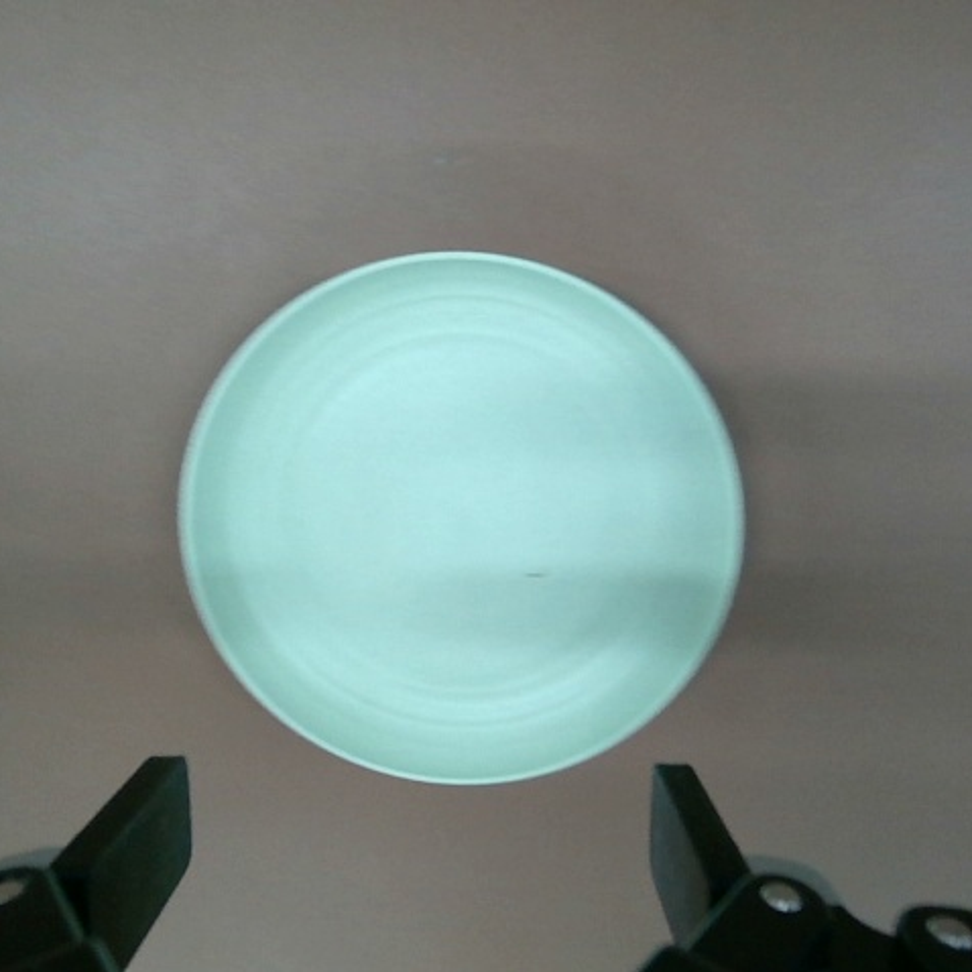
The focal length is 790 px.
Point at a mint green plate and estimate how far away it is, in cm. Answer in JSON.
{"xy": [462, 523], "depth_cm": 34.0}
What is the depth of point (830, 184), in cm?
30.4
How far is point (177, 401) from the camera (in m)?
0.337
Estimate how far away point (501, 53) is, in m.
0.298
